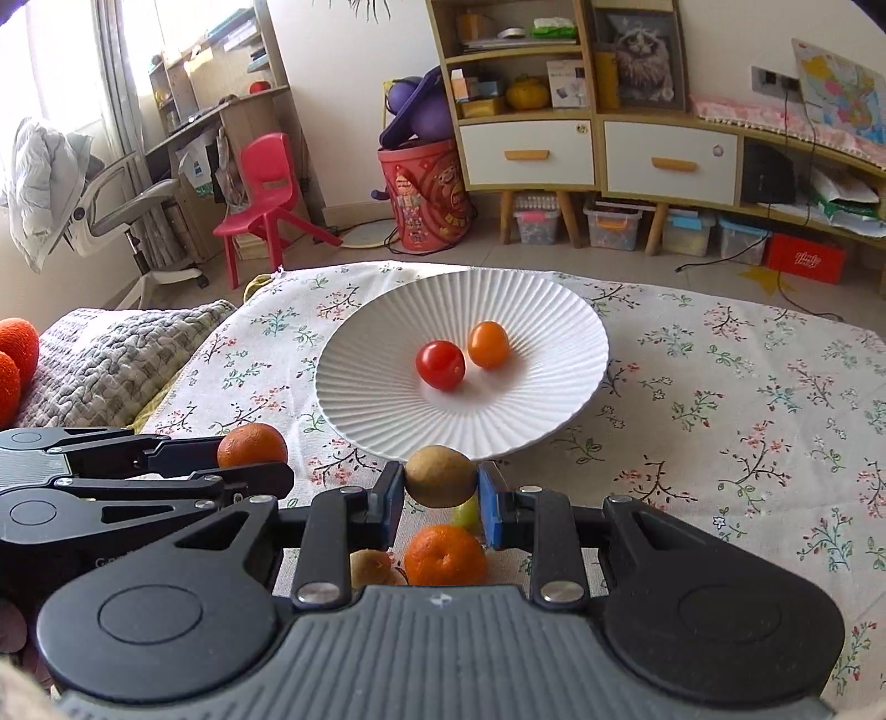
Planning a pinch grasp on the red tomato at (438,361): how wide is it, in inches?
About 1.5in.
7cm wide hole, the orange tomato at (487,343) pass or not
Yes.
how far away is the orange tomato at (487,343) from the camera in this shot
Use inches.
About 11.9in.
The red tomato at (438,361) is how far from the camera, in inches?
About 11.4in.
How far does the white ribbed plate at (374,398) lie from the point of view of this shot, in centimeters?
About 28.7cm.
